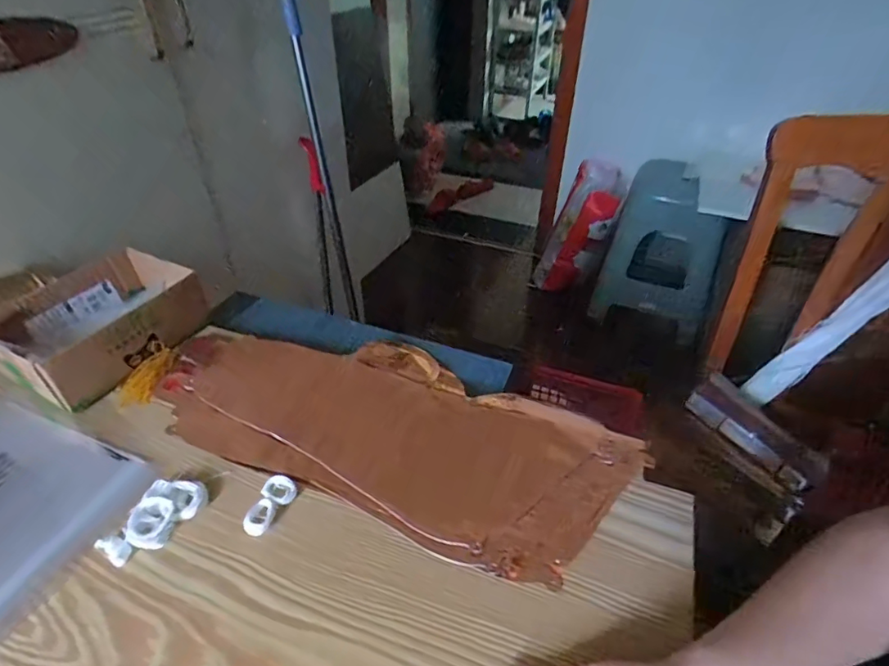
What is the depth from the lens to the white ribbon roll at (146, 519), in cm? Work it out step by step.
Edges: (149, 497), (149, 549)
Real size parallel to the image plane: about 4.2 cm
Size in pixels = 549 - 497 = 52 px
Focal length: about 510 px
Distance from the camera = focal length * real size / size in pixels = 510 * 4.2 / 52 = 41.2 cm
